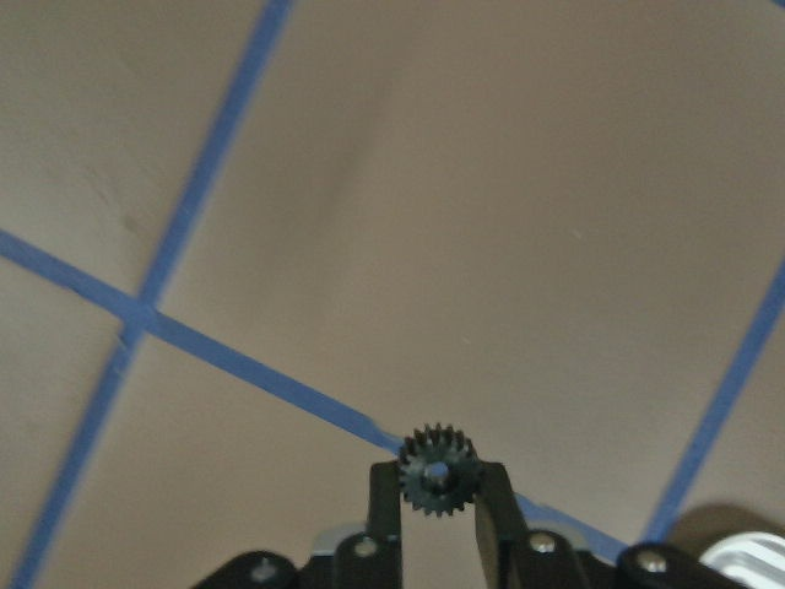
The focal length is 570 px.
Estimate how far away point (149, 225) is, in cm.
23.6
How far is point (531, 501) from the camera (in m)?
0.251
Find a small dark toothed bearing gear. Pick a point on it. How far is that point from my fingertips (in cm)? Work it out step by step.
Where the fingertips would meet: at (436, 499), depth ~ 16.0 cm
Small dark toothed bearing gear: at (439, 465), depth ~ 15.6 cm
Ahead = object depth - fingertip depth = 15.6 - 16.0 = -0.4 cm
Right of the fingertips ~ 0.0 cm
Down from the fingertips ~ -1.1 cm
Total distance = sqrt(ahead**2 + right**2 + down**2) = sqrt((-0.4)**2 + 0.0**2 + (-1.1)**2) = 1.2 cm
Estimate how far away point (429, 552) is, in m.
0.252
